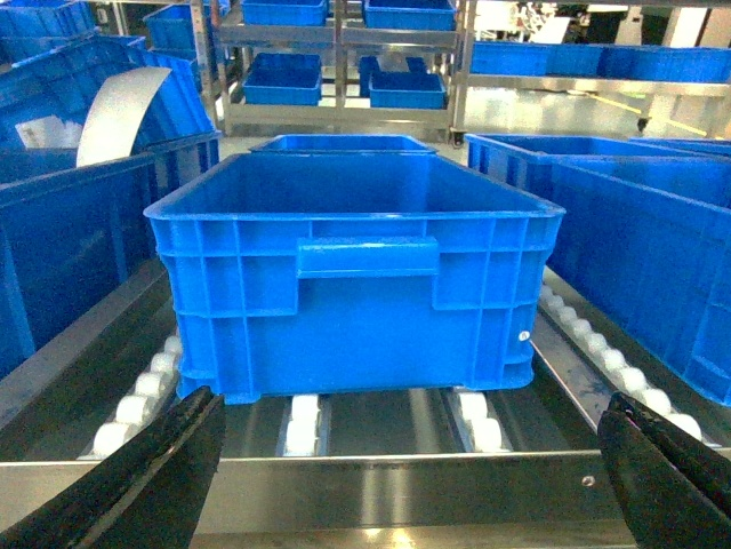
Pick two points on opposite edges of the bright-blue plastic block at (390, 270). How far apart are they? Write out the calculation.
Real span ≈ 28.9 cm
Edges: (172, 282), (544, 262)
Span in pixels = √((544 − 172)² + (282 − 262)²) = 373 px
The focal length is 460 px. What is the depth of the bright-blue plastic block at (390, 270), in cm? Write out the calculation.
Depth = focal length × real span ÷ span in pixels = 460 × 28.9 ÷ 373 = 35.6 cm
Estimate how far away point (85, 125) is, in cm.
72.1
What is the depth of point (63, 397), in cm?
39.4
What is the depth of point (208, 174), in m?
0.508
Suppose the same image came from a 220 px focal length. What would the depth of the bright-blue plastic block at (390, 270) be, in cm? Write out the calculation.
Depth = focal length × real span ÷ span in pixels = 220 × 28.9 ÷ 373 = 17.0 cm
